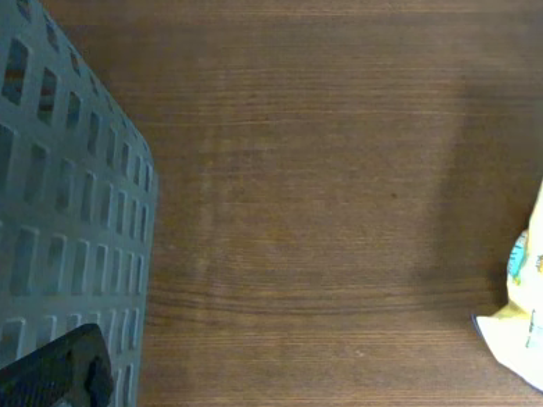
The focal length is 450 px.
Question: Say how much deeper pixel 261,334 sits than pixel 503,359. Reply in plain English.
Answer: I'd say 0.076 metres.

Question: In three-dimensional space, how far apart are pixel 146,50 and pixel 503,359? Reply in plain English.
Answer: The distance is about 0.402 metres.

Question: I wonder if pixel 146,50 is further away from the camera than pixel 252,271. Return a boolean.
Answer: true

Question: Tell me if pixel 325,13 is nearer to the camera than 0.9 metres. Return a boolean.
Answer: true

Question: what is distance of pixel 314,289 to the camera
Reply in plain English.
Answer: Maybe 0.367 metres.

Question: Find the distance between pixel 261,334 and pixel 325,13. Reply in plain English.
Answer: About 0.295 metres apart.

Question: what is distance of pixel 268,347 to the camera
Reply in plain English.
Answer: Looks like 0.364 metres.

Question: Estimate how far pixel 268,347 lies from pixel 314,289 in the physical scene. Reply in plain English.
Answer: Somewhere around 0.058 metres.

